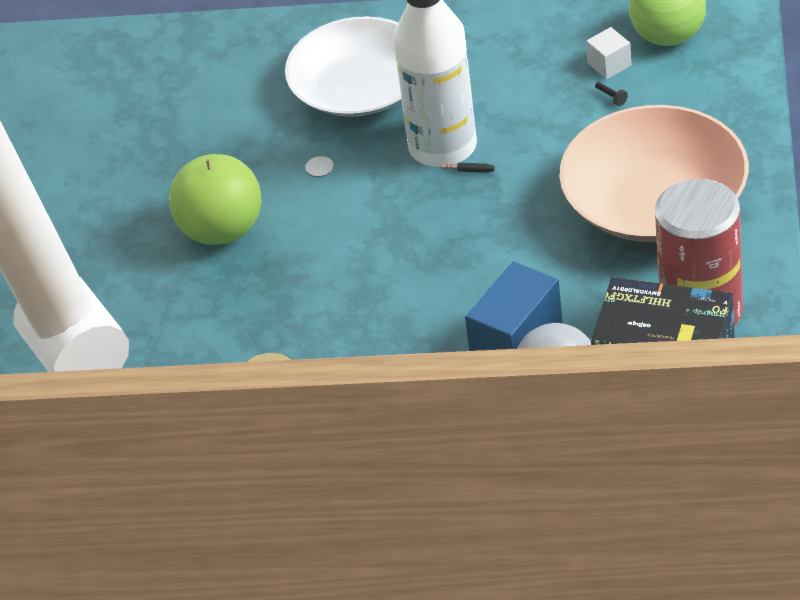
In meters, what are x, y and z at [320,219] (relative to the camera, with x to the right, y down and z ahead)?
(-0.067, -0.068, 2.658)

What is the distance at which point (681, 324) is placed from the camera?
7.555ft

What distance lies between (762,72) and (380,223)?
0.37 meters

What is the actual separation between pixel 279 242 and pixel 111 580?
32.74 inches

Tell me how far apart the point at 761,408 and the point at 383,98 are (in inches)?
42.40

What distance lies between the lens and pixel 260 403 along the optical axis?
1.73 metres

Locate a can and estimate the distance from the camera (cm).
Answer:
(700, 238), 243.3 cm

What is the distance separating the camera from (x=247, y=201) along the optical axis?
2.61m

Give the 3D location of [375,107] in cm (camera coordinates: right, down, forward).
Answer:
(-2.1, -16.6, 271.0)

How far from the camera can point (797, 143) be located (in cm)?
394.6

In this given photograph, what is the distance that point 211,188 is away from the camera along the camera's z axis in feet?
8.53

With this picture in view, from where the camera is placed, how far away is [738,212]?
2.45 m

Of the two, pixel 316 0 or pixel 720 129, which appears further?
pixel 316 0

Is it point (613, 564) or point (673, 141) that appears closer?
point (613, 564)

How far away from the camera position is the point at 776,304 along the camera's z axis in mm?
2538

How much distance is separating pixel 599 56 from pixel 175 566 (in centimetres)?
101.9

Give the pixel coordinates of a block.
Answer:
(513,309)

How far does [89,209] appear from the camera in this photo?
269.5 centimetres

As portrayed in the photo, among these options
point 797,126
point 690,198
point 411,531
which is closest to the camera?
point 411,531
